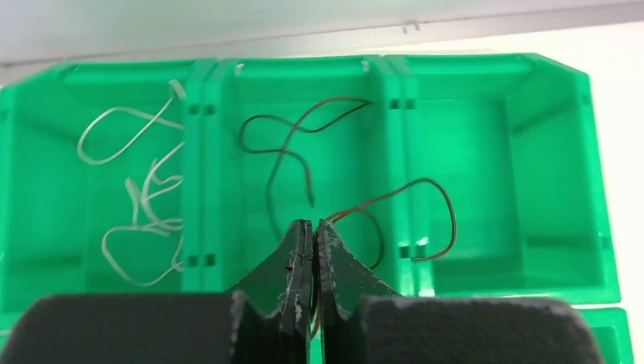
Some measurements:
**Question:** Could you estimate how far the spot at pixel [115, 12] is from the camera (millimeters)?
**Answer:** about 273 millimeters

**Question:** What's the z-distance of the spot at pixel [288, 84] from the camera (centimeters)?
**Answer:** about 27.6 centimeters

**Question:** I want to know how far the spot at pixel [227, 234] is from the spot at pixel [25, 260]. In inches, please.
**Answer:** about 4.8 inches

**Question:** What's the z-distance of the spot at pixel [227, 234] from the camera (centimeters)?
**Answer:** about 22.8 centimeters

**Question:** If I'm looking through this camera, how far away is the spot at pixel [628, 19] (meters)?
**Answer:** about 0.326 meters

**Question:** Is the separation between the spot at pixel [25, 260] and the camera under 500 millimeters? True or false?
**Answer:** true

